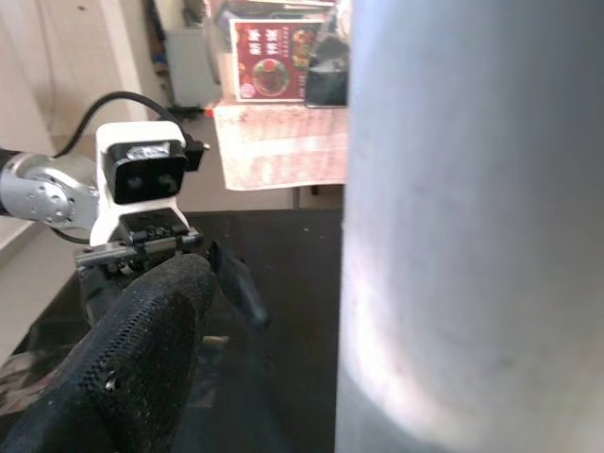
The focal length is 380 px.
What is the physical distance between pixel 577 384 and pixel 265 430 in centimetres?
22.3

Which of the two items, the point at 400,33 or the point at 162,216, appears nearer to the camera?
the point at 400,33

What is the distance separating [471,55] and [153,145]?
20.1 centimetres

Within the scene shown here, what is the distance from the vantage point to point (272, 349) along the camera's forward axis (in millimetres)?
303

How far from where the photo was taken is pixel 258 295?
0.221 m

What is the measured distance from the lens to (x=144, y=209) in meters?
0.243

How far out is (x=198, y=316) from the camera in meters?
0.081

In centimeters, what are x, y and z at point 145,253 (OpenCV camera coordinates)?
(-9.2, 1.9, 22.5)

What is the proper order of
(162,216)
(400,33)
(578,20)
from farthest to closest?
(162,216) > (400,33) > (578,20)

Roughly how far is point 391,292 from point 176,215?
209 millimetres

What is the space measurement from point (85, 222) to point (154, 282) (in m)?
0.267

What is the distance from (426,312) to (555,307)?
20mm

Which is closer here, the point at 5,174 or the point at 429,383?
the point at 429,383

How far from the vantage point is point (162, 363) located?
0.220 feet

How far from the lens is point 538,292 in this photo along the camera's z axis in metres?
0.061

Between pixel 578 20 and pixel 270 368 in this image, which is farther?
pixel 270 368

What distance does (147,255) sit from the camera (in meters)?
0.226

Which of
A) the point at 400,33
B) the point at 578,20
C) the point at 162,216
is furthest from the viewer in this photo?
the point at 162,216

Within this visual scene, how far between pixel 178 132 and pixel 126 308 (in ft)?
0.627

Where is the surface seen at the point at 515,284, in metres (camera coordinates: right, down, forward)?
(0.034, 0.010, 0.061)

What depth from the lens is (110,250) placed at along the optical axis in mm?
219

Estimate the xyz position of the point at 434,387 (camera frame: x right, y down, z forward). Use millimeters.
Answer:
(25, 31, 72)

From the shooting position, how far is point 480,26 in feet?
0.201
